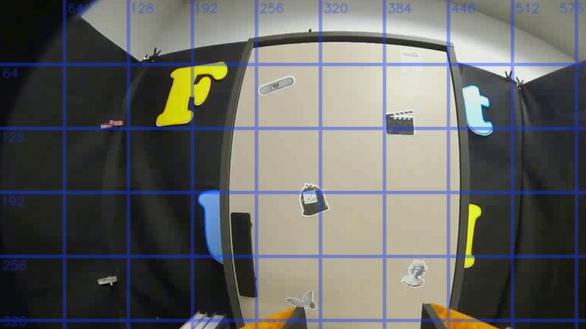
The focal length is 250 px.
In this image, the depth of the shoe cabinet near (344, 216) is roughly 409 millimeters.
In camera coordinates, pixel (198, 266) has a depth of 892 millimeters.
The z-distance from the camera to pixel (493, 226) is 834 millimeters.
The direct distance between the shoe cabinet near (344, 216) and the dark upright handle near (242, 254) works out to 203 millimeters.
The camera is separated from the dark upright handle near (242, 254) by 427 millimeters.
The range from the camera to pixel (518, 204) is 805 millimeters.
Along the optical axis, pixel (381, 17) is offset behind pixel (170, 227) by 217 millimeters.
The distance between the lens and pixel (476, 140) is 913 millimeters.
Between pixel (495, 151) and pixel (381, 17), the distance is 1044 millimeters.
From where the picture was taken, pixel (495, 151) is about 890 millimeters away.
